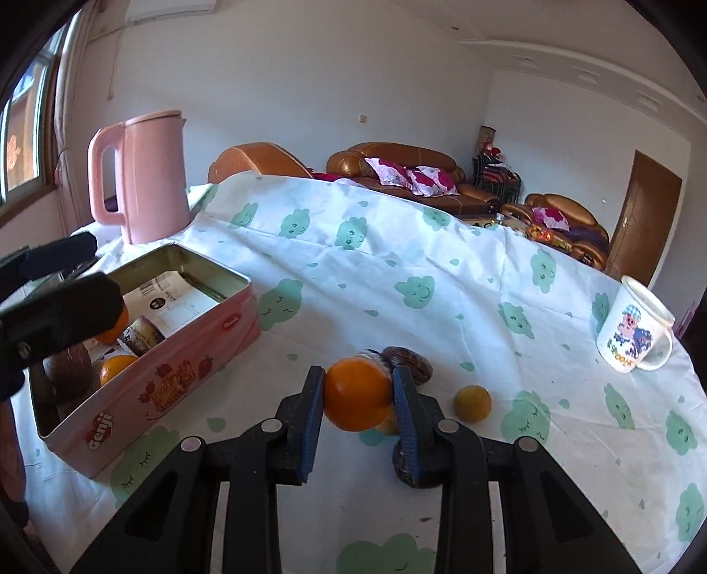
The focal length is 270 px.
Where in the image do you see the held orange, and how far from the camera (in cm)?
(355, 392), 11.1 cm

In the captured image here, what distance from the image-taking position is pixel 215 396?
161 mm

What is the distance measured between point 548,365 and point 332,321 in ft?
0.719

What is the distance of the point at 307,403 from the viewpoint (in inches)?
3.58

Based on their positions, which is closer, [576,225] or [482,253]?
[482,253]

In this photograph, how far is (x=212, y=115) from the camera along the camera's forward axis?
5.308 feet

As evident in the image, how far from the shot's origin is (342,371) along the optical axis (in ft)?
0.383

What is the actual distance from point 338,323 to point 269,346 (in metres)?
0.064

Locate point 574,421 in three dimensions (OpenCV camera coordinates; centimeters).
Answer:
(18.7, 10.1, 16.1)

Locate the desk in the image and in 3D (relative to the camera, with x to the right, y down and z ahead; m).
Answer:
(442, 274), at (0.104, -0.037, 0.320)

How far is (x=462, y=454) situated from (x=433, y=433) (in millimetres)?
14

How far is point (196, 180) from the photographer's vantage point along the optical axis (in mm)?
1866

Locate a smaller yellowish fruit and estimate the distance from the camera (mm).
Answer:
(472, 402), 163 mm

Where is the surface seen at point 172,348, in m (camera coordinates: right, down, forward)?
(-0.113, 0.027, 0.137)

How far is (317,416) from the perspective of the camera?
0.093 metres

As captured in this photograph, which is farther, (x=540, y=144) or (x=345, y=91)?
(x=540, y=144)

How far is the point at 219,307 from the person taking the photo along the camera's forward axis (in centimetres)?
16.6

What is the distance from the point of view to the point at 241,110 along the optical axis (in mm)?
1738

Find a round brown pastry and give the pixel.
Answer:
(404,360)

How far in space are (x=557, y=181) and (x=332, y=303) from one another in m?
4.379

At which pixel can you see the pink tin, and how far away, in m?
[176, 375], 0.144 m

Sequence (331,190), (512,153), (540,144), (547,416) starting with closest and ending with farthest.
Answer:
1. (547,416)
2. (331,190)
3. (540,144)
4. (512,153)

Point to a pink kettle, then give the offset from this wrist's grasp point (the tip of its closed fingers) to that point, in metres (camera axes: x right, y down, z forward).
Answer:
(146,176), offset (-0.329, -0.236, 0.162)
